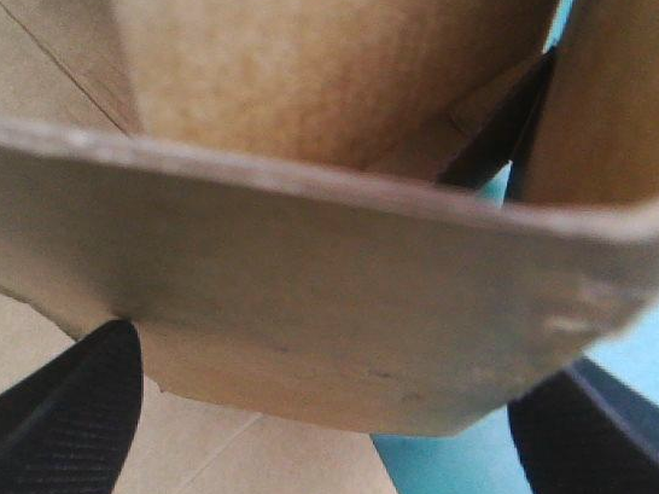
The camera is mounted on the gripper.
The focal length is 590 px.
### Distance of point (5, 377) from the lens?
[A] 5.2 in
[B] 8.8 in
[C] 14.8 in
[B]

### Point (30, 112): more than 5 in from the lens or not?
[A] No
[B] Yes
[B]

### Work out how far point (333, 465) is from point (30, 112).
[A] 3.2 in
[B] 2.1 in
[C] 5.0 in
[D] 7.8 in
[D]

### What depth does the camera see point (500, 429) at?
[A] 5.1 in
[B] 8.2 in
[C] 3.2 in
[B]

### Tell me the depth offset from point (28, 413) to point (333, 465).
[A] 4.8 in
[B] 10.1 in
[C] 7.0 in
[A]

### Which lies at the greater depth: point (38, 332) or point (127, 404)?
[A] point (127, 404)
[B] point (38, 332)
[B]

